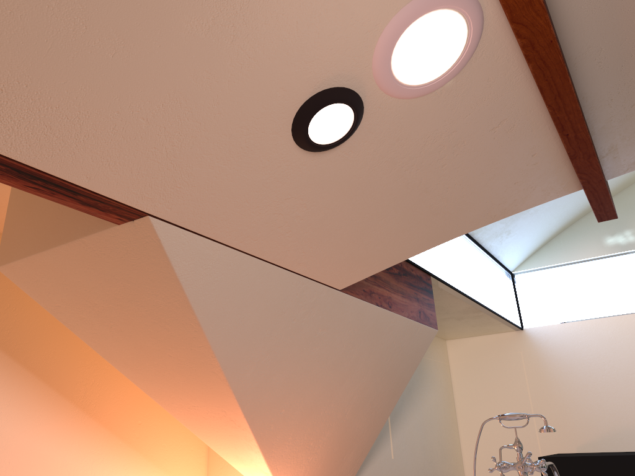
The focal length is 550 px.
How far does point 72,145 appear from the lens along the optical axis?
1.31 metres

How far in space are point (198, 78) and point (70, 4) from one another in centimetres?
33

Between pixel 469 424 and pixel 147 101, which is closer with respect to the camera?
pixel 147 101

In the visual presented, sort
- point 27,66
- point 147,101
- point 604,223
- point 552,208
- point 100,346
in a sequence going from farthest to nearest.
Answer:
1. point 604,223
2. point 552,208
3. point 100,346
4. point 147,101
5. point 27,66

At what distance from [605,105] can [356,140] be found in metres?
1.17

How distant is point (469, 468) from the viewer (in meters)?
5.42

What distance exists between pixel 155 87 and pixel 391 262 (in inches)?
56.6

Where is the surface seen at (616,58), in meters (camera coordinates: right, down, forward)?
(1.10, -0.74, 2.01)

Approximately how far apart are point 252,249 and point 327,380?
1.04 meters

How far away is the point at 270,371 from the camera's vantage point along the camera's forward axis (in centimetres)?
233

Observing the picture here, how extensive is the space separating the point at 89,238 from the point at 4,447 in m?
1.28

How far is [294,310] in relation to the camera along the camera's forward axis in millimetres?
2268

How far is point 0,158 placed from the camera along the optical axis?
126 cm

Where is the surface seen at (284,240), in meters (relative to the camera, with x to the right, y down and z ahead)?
(-0.12, -0.07, 1.98)

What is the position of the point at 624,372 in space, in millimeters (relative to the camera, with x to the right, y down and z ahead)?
(2739, 1009, 4909)

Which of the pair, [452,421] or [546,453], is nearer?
[546,453]

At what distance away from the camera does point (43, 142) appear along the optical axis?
127 centimetres

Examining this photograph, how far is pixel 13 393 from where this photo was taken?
8.10 ft

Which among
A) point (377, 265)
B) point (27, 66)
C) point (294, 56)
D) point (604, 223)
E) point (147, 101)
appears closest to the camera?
point (27, 66)

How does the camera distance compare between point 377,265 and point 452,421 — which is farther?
point 452,421

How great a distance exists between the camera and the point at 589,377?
16.6 ft

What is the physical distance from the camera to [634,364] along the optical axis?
488 cm

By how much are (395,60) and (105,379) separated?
2.22 meters
